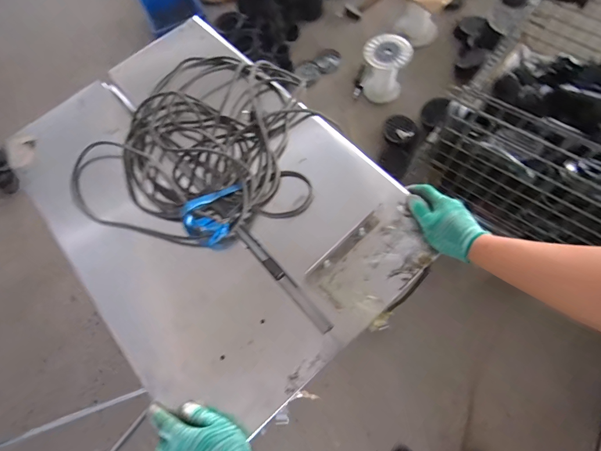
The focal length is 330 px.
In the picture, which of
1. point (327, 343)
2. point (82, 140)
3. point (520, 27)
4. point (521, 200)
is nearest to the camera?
point (327, 343)

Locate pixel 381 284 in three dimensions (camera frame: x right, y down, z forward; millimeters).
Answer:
(128, 94, 524)

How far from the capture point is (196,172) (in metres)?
0.643

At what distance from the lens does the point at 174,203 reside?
24.15 inches

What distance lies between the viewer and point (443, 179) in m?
1.068

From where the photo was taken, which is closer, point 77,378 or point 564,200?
point 564,200

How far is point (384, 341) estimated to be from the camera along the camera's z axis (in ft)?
3.932

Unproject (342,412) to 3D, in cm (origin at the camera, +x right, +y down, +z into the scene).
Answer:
(14.1, 62.4, 110.4)

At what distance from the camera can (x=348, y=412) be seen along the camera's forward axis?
1.103 meters

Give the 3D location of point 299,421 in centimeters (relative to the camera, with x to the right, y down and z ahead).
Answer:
(-0.3, 64.8, 109.6)

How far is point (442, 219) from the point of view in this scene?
1.693ft

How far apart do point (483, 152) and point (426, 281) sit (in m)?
0.499

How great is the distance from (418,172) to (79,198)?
3.136ft

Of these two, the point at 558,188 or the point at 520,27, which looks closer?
the point at 558,188

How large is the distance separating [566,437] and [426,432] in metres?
0.397

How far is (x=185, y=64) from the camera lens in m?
0.727

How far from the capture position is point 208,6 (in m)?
1.794

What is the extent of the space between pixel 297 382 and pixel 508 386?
0.959 meters

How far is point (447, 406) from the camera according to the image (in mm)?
1115

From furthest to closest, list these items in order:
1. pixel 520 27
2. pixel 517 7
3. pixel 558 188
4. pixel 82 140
pixel 517 7 → pixel 520 27 → pixel 558 188 → pixel 82 140

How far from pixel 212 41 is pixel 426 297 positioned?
1.050 metres

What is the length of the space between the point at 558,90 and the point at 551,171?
1.584 ft

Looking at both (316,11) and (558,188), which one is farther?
(316,11)
